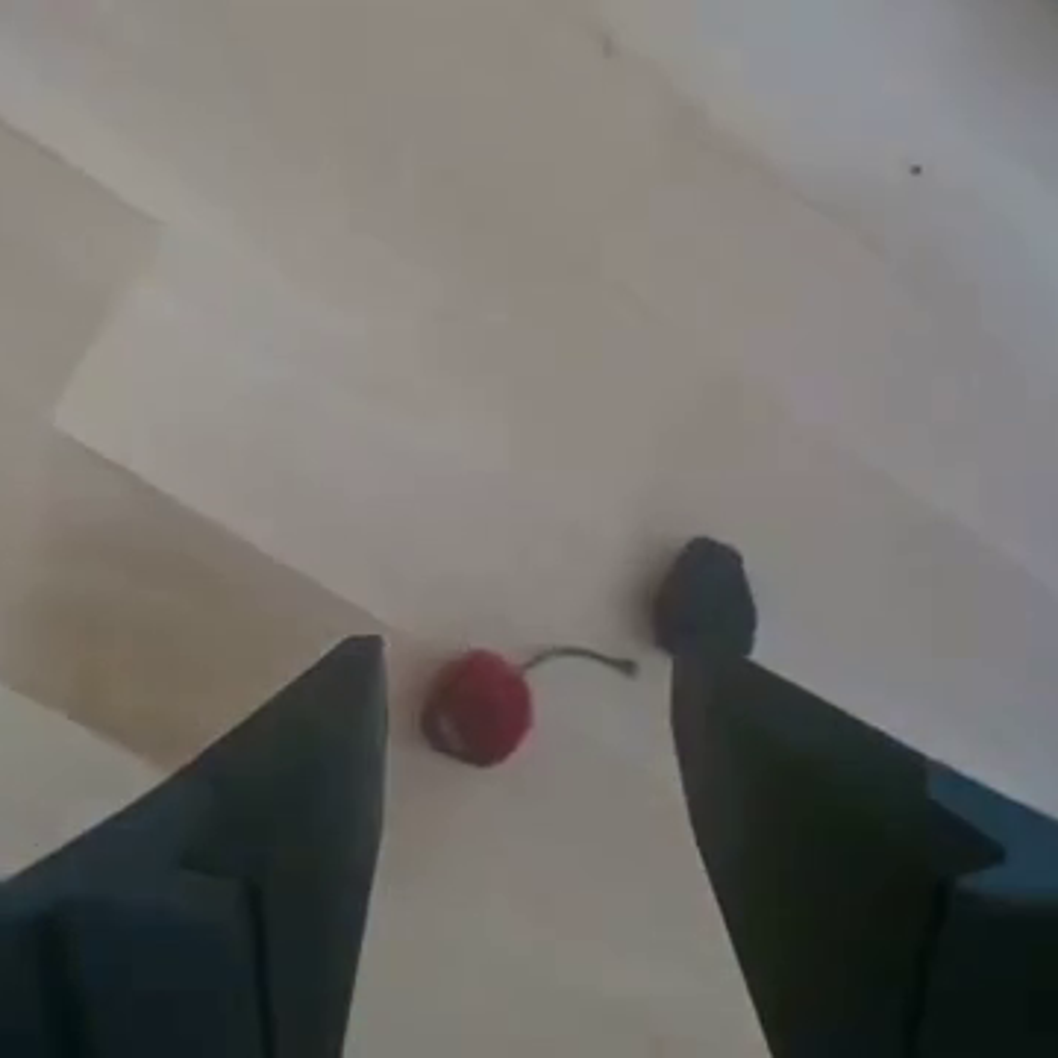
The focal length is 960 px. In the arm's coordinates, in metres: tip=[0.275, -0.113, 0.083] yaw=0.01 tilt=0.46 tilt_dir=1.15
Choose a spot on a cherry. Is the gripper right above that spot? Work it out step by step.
Cherry: pixel (483, 709)
Where the gripper would land: (419, 642)
Gap right in the picture ≈ 0.013 m
Gap up in the picture ≈ -0.013 m
Picture right, in the arm's axes = (cos(yaw), sin(yaw)) = (cos(0.01), sin(0.01)) = (1.000, 0.010)
Picture up, in the arm's axes = (-sin(yaw), cos(yaw)) = (-0.010, 1.000)
Move = gap right × picture right + gap up × picture up = 0.013 × (1.000, 0.010) + (-0.013) × (-0.010, 1.000) = (0.013, -0.013) m
Target = tip + move = (0.275, -0.113) + (0.013, -0.013) = (0.288, -0.126) m
Distance to move = √(0.013² + (-0.013)²) = 0.018 m
Lined up (within 0.02 m)? 0.018 < 0.02, so yes
